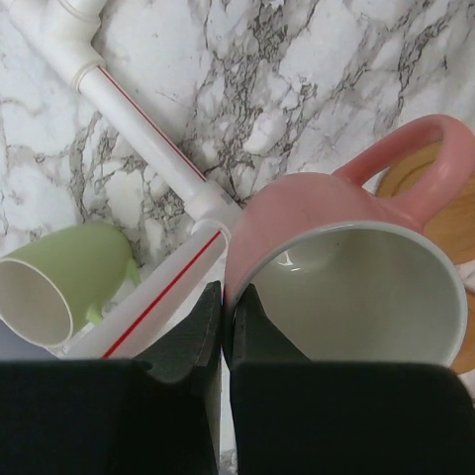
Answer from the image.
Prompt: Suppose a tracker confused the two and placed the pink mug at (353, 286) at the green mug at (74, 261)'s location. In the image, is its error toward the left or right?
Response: Left

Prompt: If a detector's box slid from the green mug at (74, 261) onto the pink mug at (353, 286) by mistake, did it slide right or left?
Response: Right

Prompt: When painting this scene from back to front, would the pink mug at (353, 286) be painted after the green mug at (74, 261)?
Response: Yes

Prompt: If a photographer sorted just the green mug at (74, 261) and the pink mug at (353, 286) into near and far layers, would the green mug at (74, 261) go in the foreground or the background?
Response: The background

